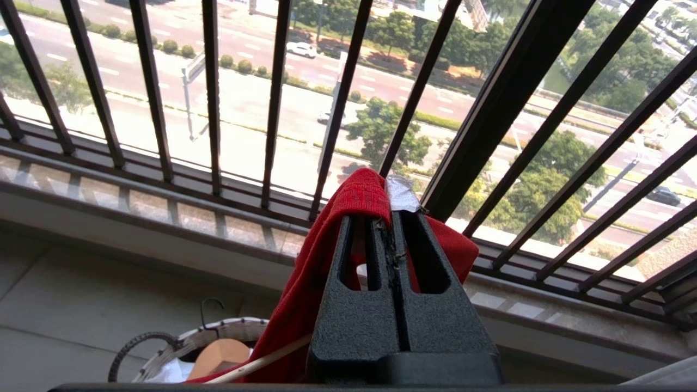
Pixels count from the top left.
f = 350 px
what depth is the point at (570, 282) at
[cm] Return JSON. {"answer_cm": 94.3}
